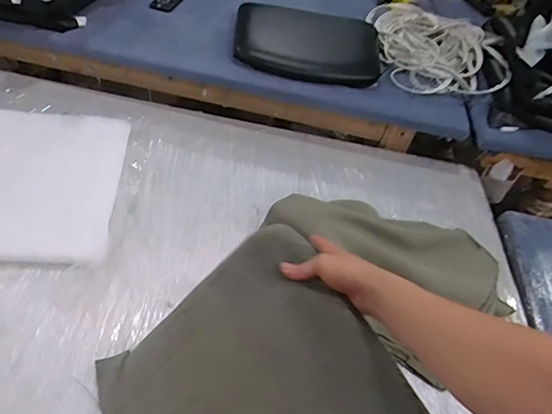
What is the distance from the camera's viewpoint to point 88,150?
43.75 inches

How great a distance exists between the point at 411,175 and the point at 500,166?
10.84 inches

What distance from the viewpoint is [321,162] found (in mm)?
1276

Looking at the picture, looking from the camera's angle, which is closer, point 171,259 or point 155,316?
point 155,316

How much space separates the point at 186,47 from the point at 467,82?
0.853 metres

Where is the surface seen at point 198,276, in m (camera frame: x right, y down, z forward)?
(-0.171, 0.152, 0.938)

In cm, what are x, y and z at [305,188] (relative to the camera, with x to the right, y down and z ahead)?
(7.5, -5.1, 121.5)

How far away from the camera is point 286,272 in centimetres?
61.6

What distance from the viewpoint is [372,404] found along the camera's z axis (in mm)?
489

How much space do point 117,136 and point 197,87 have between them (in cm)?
32.2

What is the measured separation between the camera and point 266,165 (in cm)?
123.0

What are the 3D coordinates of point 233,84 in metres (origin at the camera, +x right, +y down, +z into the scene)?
(-0.138, -0.376, 1.350)

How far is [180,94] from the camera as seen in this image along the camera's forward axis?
1371mm

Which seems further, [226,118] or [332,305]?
[226,118]

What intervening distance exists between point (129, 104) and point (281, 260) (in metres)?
0.880

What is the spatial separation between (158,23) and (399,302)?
129.0 cm

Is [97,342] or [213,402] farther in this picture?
[97,342]

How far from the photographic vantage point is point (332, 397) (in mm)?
503

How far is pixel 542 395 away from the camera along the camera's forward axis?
1.262 feet

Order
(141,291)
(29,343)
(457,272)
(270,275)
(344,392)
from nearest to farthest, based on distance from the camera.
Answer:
(344,392) < (270,275) < (29,343) < (141,291) < (457,272)

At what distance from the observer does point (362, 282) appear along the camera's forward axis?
0.545m

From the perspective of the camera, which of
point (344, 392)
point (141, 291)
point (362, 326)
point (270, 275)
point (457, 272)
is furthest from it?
point (457, 272)

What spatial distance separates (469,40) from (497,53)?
0.104 meters
